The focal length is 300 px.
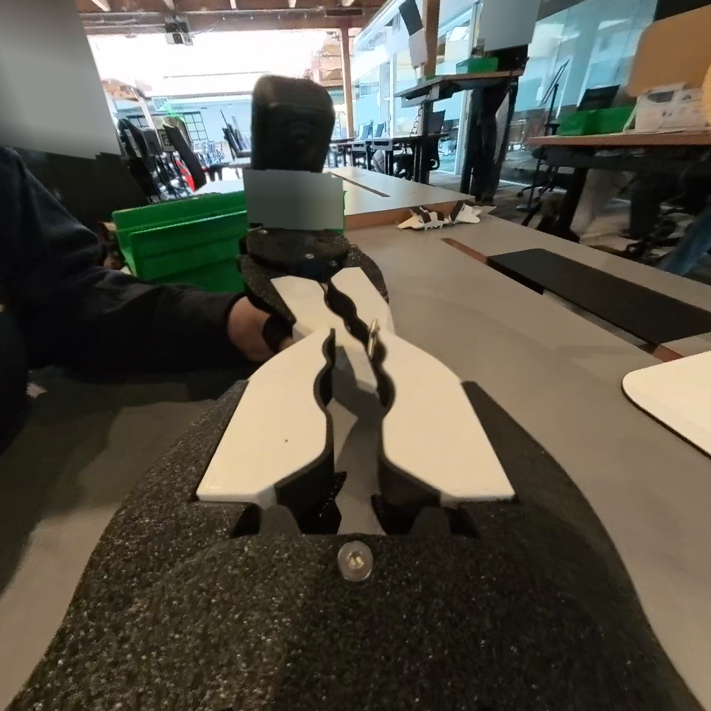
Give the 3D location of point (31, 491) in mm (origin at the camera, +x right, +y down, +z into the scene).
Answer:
(-208, 87, 192)

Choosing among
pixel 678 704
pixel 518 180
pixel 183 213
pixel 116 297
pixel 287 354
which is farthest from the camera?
pixel 518 180

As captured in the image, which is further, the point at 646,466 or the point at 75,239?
the point at 75,239

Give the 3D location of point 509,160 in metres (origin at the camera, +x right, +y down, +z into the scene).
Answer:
(2.436, -3.085, 4.712)

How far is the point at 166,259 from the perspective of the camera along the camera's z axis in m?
0.335

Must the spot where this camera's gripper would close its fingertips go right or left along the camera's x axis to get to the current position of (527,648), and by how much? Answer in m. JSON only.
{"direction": "right", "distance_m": 0.023}

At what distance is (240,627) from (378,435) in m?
0.171

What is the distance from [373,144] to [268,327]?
16.633ft

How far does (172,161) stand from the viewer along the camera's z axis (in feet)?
13.497

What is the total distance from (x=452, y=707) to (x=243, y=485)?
0.156 ft

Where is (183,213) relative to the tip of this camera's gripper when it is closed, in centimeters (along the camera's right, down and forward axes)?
(-28.3, -22.3, 34.8)

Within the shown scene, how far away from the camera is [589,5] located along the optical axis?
338.4cm

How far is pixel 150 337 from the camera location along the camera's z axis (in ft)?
0.879

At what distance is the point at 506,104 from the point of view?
8.638ft

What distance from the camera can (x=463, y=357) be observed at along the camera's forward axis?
0.270m

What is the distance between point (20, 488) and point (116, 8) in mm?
8010

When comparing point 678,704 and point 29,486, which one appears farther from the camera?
point 29,486

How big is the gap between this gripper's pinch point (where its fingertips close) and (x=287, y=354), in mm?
45

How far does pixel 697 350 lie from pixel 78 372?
56.3cm

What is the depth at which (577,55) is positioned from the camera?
11.821ft

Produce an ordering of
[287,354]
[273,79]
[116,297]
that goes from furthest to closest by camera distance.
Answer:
[116,297], [273,79], [287,354]

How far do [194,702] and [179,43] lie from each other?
7797 mm

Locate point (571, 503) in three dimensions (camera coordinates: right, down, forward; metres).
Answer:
(0.044, 0.030, 0.061)

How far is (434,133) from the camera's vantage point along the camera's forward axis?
12.089 feet

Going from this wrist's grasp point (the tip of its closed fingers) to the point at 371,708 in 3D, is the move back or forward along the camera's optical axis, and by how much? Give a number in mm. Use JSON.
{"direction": "back", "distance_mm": 107}

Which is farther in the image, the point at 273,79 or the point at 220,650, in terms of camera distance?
the point at 273,79

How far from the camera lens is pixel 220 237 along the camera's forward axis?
35.5 centimetres
